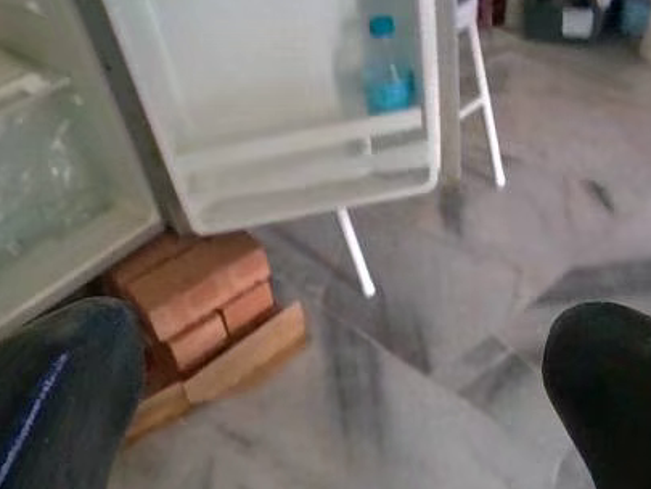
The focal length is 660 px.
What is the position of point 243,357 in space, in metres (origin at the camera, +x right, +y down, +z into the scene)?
(-0.128, 0.177, 1.013)

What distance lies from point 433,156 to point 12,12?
596 millimetres

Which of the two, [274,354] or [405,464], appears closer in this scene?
[405,464]

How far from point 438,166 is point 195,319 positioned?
410 millimetres

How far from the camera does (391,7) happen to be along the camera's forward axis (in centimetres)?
78.1

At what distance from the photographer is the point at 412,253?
47.83 inches

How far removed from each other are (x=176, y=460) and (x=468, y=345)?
48.1 centimetres

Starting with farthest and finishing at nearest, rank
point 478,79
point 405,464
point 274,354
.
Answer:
1. point 478,79
2. point 274,354
3. point 405,464

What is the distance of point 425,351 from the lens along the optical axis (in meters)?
1.035

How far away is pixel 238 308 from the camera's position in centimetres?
101.1

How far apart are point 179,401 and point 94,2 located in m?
0.558

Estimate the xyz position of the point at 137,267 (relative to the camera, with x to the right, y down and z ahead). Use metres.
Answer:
(-0.286, 0.036, 0.995)

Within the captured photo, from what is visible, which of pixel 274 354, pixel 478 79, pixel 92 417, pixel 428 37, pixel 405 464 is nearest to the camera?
pixel 92 417

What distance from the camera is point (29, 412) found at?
0.063 metres

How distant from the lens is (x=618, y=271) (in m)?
1.107

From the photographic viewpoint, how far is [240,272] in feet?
3.240

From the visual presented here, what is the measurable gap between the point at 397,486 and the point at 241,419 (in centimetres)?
26.0

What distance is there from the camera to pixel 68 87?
0.915 m

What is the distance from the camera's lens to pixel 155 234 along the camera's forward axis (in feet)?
3.334

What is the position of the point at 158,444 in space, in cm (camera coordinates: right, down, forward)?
(-25.3, 30.3, 97.1)

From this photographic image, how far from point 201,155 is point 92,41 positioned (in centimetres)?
18.4

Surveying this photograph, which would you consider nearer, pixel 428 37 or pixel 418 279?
pixel 428 37

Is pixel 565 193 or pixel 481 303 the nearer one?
pixel 481 303
